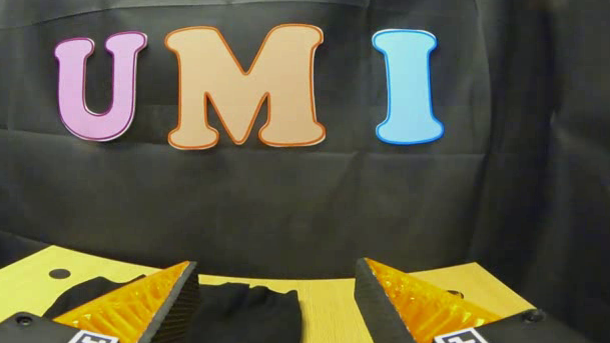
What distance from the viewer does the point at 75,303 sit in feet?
1.301

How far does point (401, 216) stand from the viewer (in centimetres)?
70.9

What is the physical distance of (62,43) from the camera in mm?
625

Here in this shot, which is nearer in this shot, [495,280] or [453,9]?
[495,280]

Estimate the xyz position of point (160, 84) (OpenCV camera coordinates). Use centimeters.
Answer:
(-31.2, -21.4, 65.0)

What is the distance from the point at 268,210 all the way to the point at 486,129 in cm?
55.0

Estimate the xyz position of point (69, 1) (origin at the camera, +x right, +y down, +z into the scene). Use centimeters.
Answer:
(-63.3, -51.8, 61.5)

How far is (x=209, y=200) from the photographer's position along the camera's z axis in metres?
0.682

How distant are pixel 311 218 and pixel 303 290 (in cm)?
17.5

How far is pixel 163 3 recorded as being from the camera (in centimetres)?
63.4

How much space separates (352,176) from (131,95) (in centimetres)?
52.7

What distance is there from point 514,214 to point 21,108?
1.371 meters

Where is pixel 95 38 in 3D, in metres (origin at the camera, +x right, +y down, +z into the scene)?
(-0.511, -0.367, 0.634)

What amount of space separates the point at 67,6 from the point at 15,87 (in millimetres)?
299

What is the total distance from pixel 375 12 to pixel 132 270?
2.826 feet

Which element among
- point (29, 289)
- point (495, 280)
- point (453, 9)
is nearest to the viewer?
point (29, 289)

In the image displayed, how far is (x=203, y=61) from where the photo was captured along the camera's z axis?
0.640 m

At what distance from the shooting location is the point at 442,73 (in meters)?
0.698

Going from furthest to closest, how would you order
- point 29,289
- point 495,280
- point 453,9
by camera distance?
point 453,9 → point 495,280 → point 29,289

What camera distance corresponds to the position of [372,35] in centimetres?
67.7

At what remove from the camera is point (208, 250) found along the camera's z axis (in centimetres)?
69.5

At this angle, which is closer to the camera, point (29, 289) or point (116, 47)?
point (29, 289)
